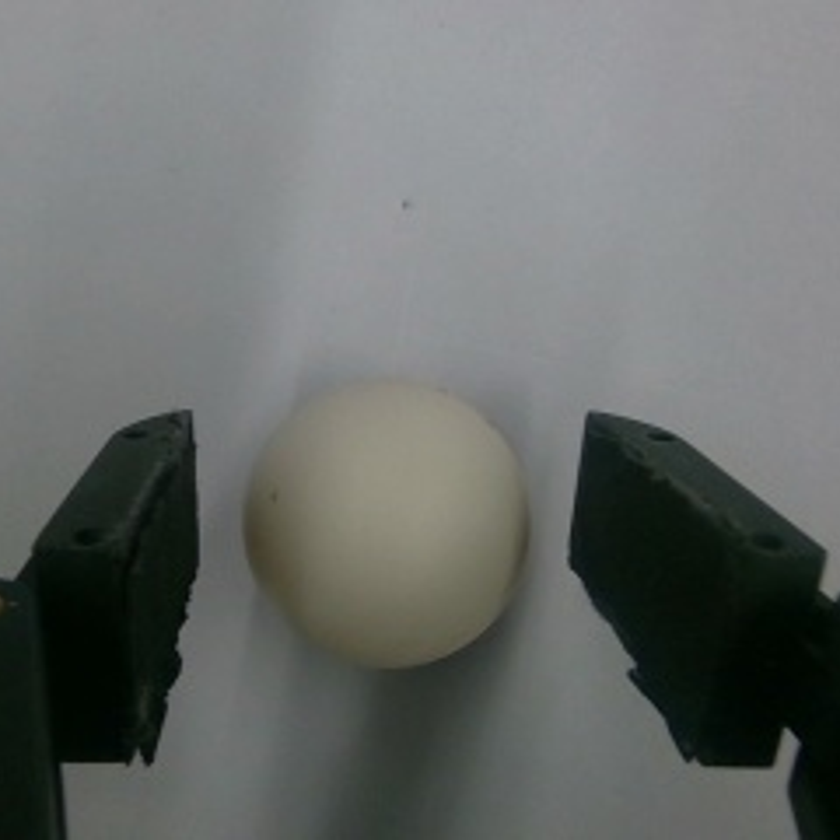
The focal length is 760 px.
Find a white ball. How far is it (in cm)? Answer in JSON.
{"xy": [386, 523], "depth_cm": 8.9}
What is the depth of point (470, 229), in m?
0.125
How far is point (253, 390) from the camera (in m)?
0.129
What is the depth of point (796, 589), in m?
0.066
